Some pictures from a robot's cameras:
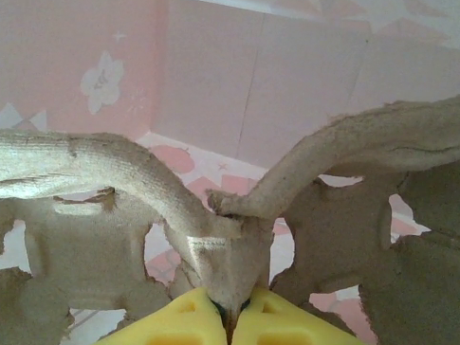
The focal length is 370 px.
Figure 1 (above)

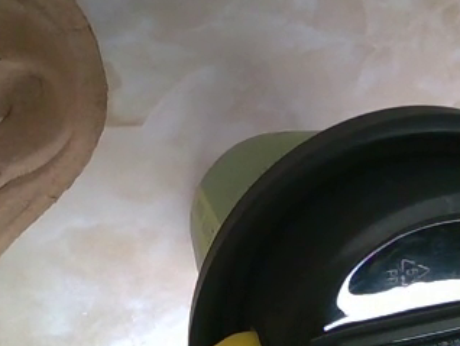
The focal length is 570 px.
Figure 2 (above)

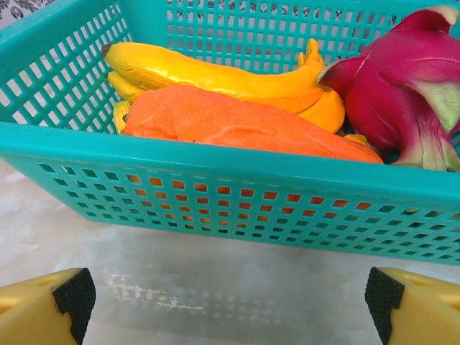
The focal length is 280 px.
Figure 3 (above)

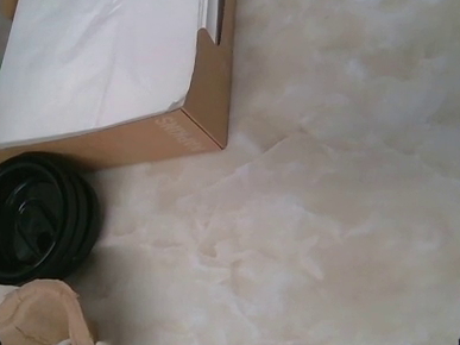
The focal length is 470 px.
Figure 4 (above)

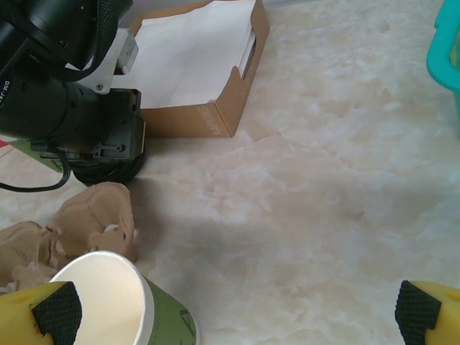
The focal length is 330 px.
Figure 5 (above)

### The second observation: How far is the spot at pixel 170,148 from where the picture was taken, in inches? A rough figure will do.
8 inches.

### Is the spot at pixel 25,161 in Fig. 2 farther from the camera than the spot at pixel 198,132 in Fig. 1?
No.

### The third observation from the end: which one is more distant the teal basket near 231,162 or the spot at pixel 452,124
The spot at pixel 452,124.

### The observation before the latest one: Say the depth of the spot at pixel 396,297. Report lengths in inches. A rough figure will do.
10 inches.

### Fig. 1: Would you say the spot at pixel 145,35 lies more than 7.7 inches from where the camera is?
Yes.

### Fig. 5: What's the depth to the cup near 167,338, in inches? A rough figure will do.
8 inches.

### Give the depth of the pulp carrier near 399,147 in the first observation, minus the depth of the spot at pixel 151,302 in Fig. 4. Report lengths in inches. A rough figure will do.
-9 inches.

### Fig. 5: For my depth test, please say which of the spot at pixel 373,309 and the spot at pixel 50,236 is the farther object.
The spot at pixel 50,236.

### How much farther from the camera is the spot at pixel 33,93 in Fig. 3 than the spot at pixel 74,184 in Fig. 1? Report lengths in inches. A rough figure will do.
3 inches.

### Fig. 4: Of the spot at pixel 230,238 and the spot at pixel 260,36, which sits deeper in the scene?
The spot at pixel 260,36.

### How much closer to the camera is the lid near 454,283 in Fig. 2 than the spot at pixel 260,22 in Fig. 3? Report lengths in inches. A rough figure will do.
8 inches.

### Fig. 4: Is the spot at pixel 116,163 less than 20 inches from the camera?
Yes.

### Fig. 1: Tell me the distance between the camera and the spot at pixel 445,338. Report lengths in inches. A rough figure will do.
5 inches.

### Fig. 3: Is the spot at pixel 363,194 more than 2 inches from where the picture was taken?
Yes.

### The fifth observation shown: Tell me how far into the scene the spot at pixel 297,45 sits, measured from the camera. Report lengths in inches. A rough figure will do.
17 inches.

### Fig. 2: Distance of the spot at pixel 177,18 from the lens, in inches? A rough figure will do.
8 inches.

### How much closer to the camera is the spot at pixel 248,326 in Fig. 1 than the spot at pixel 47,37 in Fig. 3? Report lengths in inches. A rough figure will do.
4 inches.

